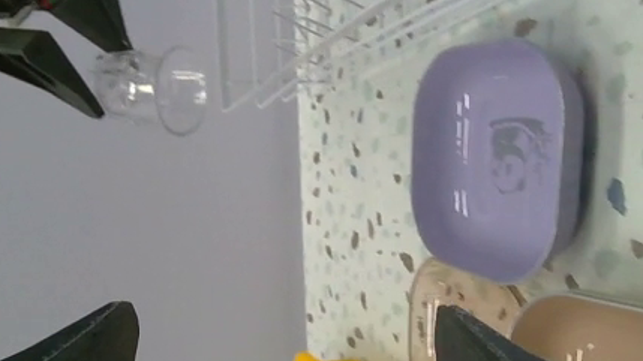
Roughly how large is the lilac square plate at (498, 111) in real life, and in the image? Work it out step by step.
Actual span: about 14.3 cm
Opposite edges: (490, 278), (503, 40)
Span in pixels = sqrt((503 - 490)^2 + (278 - 40)^2) = 238 px
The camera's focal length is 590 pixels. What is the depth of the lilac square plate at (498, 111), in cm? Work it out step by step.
Depth = focal length * actual span / span in pixels = 590 * 14.3 / 238 = 35.4 cm
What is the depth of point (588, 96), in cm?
32.3
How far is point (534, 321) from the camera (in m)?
0.315
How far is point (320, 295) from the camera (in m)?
0.707
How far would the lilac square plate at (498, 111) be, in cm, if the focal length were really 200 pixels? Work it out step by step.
Depth = focal length * actual span / span in pixels = 200 * 14.3 / 238 = 12.0 cm
